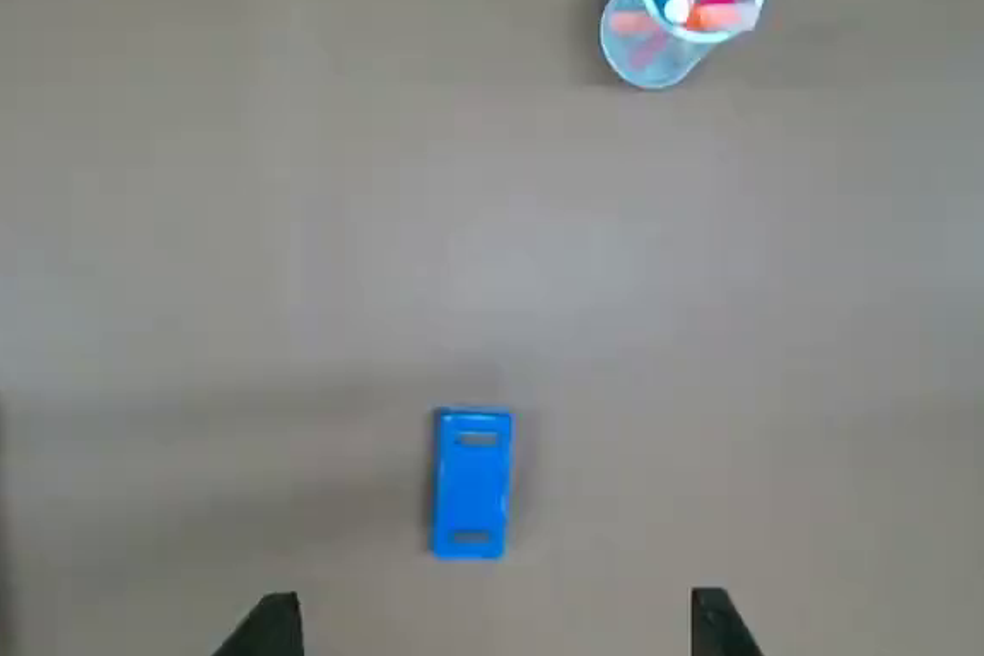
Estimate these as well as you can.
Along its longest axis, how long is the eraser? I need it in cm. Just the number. 11.0
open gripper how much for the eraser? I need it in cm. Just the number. 5.7
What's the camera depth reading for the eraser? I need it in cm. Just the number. 47.4
